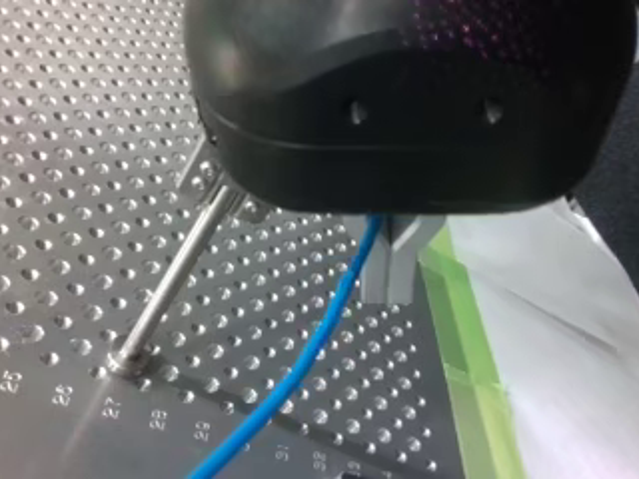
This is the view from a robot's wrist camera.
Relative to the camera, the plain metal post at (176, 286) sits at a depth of 242 mm.
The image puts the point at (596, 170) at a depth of 826 mm.
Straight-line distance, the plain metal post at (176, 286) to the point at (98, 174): 136 mm.
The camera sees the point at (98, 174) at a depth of 347 mm.
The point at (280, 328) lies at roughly 338 mm from the camera.
